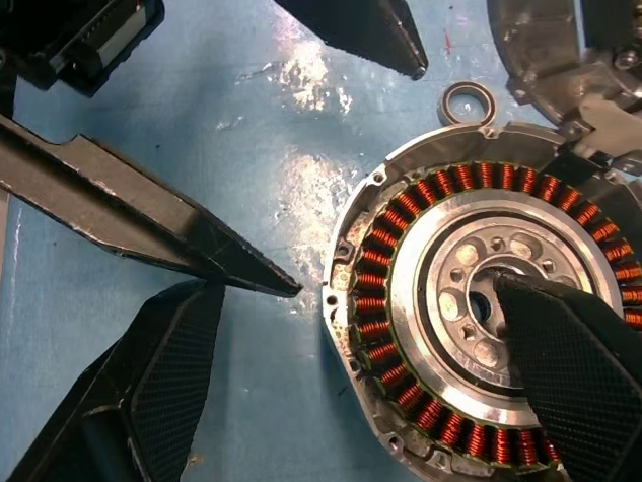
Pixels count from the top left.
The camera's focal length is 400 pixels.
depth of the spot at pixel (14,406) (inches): 5
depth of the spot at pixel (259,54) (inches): 6
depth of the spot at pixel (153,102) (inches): 6
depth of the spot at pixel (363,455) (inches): 5
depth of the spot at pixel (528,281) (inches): 3
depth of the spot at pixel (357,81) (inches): 6
